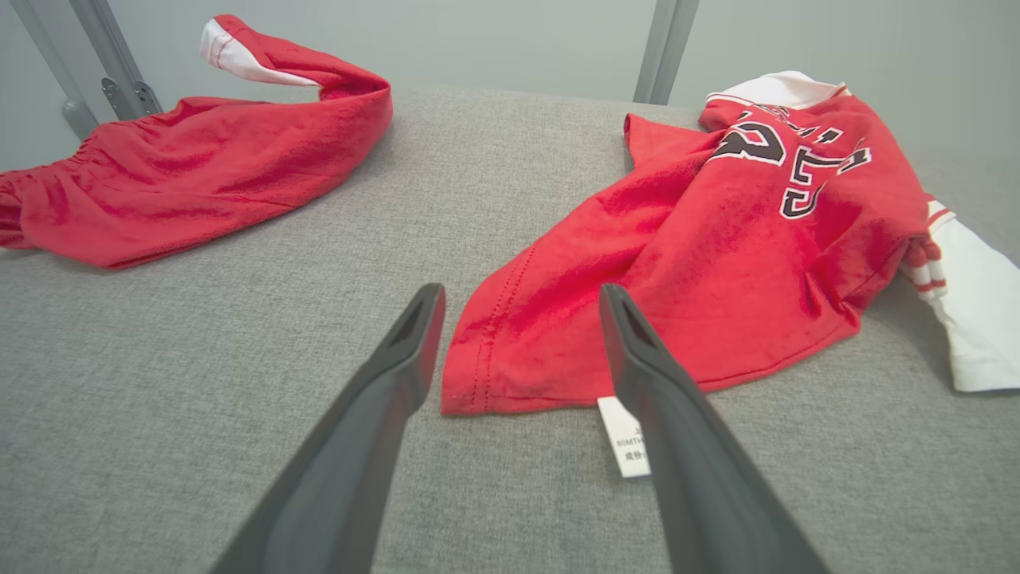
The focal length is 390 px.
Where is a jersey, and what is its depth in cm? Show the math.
Position in the image: (677, 264)
Opposite edges: (491, 274), (928, 210)
Span in pixels = sqrt((928 - 491)^2 + (274 - 210)^2) = 442 px
Actual span ≈ 21.2 cm
Distance from the camera = focal length * actual span / span in pixels = 390 * 21.2 / 442 = 18.7 cm
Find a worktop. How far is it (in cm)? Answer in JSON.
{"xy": [159, 359], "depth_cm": 16.3}
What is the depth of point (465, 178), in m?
0.262
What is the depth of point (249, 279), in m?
0.194
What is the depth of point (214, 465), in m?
0.139
